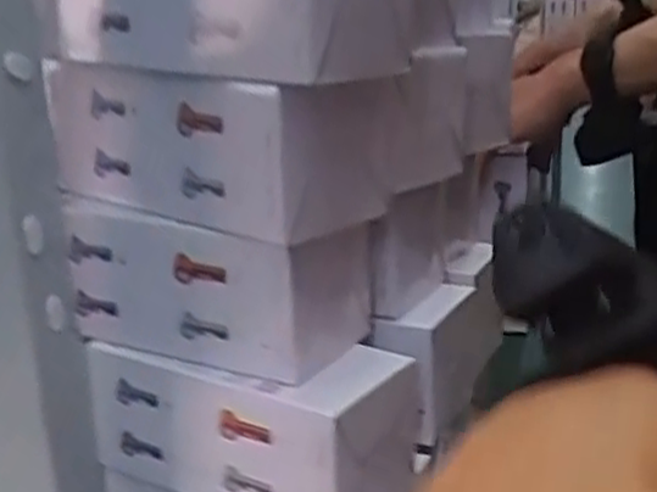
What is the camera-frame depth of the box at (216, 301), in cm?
47.9
